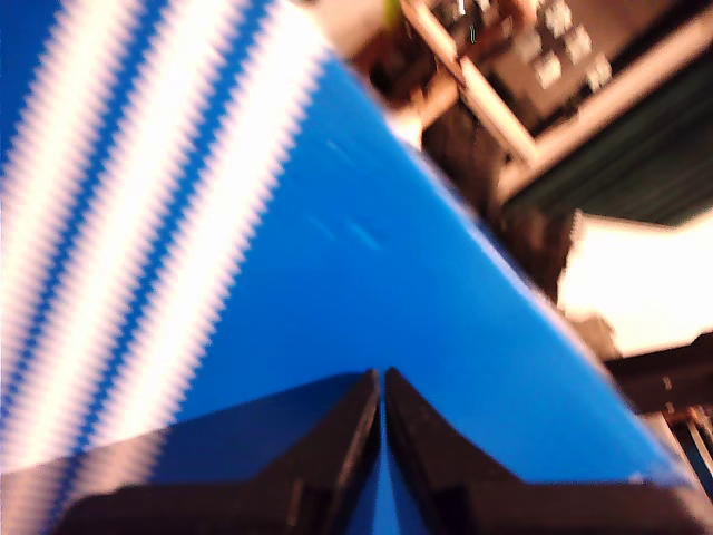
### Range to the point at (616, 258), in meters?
0.407 m

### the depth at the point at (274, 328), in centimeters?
13.0 cm

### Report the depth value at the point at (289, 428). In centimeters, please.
13.7 cm

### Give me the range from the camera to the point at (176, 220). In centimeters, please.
12.1 cm

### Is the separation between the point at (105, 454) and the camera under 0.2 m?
yep

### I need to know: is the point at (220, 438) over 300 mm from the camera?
nope

